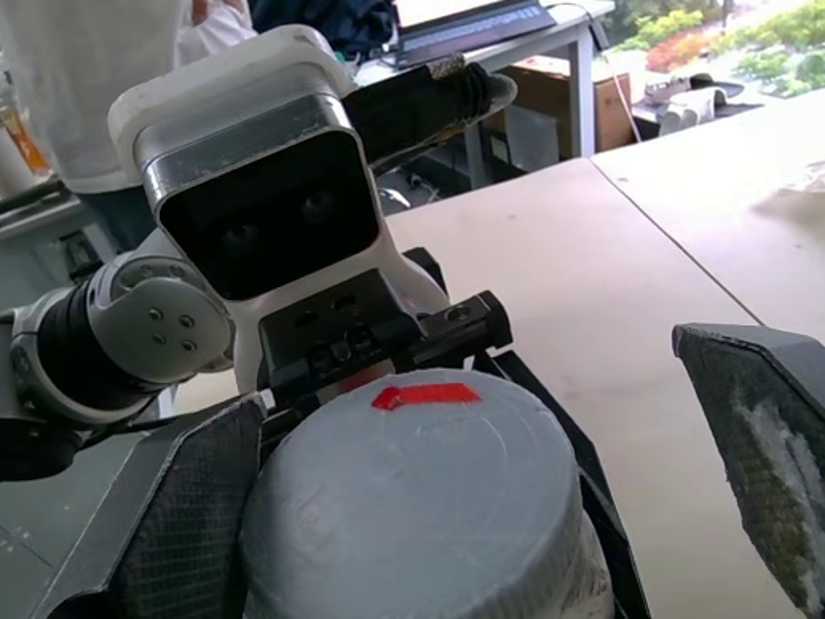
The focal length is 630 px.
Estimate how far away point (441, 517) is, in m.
0.084
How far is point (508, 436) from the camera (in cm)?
9.2
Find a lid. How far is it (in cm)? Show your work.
Pixel: (412, 524)
Endpoints: (245, 535), (579, 509)
Span in pixels = √((579 − 245)² + (535 − 509)²) = 335 px
Real span ≈ 4.4 cm
Distance from the camera = focal length × real span / span in pixels = 630 × 4.4 / 335 = 8.3 cm
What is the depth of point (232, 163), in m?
0.109
